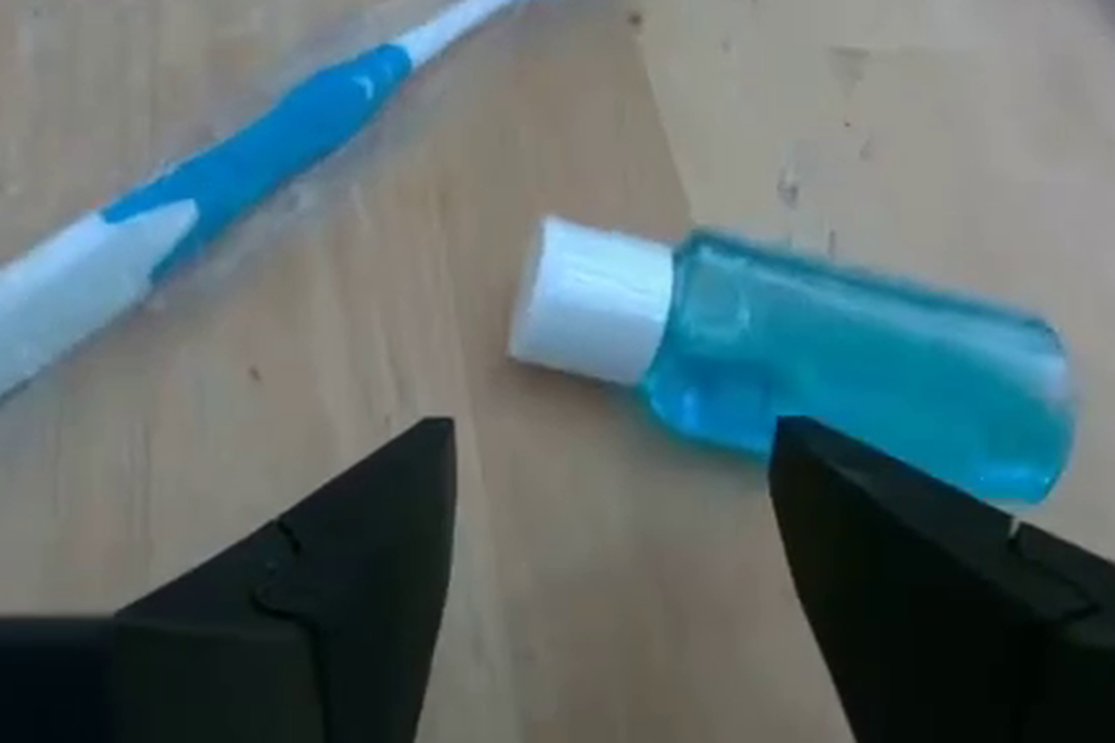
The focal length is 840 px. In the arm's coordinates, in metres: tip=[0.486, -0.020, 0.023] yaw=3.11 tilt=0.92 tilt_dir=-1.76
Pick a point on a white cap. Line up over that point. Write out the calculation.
White cap: at (594, 290)
Spot straight below the gripper: (573, 498)
Offset right in the picture ≈ -0.002 m
Offset up in the picture ≈ 0.025 m
Picture right, in the arm's axes = (cos(yaw), sin(yaw)) = (cos(3.11), sin(3.11)) = (-1.000, 0.032)
Picture up, in the arm's axes = (-sin(yaw), cos(yaw)) = (-0.032, -1.000)
Move = offset right × picture right + offset up × picture up = -0.002 × (-1.000, 0.032) + 0.025 × (-0.032, -1.000) = (0.001, -0.025) m
New position = tip + move = (0.486, -0.020) + (0.001, -0.025) = (0.487, -0.045) m
Distance to move = √(0.001² + (-0.025)²) = 0.025 m
Lined up already (within 0.02 m)? 0.025 ≥ 0.02, so no
